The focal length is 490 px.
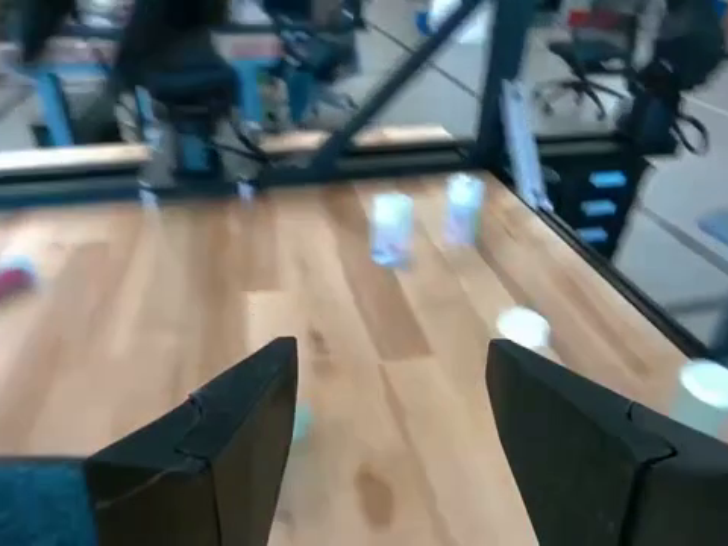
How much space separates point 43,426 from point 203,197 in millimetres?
316

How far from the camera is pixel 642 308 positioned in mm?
406

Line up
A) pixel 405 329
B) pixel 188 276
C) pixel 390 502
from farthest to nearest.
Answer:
pixel 188 276
pixel 405 329
pixel 390 502

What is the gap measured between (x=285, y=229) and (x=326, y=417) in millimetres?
242

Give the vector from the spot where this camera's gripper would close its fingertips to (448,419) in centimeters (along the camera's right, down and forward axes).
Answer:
(4.5, 7.3, 20.4)

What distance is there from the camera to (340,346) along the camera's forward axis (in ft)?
1.196

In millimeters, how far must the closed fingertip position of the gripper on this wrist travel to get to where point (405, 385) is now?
233

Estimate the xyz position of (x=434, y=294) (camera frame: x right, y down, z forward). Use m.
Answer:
(0.059, 0.019, 0.418)

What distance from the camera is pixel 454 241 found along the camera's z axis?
1.601 feet

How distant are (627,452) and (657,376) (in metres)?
0.335

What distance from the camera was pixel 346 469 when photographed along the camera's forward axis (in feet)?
0.926

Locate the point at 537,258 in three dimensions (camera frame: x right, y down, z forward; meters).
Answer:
(0.164, -0.014, 0.469)

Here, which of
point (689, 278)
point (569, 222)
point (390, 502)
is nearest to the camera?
point (390, 502)

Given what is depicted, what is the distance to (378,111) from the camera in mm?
558

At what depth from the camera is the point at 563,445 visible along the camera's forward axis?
76mm

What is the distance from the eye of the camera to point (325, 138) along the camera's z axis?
0.583 meters

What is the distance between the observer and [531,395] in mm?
86

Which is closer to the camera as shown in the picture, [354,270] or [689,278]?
[354,270]

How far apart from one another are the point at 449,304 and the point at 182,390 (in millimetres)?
216

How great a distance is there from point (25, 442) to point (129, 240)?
0.771 ft

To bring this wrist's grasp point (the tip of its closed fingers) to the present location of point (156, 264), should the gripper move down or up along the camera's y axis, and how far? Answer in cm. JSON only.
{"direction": "up", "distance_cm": 2.8}

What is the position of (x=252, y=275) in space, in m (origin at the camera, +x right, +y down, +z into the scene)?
(-0.100, 0.002, 0.438)

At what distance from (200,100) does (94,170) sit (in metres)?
0.174

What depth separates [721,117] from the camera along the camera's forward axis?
3502 millimetres

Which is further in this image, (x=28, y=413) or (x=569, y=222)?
(x=569, y=222)

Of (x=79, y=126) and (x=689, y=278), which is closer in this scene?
(x=79, y=126)

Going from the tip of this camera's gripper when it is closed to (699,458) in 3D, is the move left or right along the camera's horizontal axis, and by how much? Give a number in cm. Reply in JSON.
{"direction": "right", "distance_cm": 3.2}
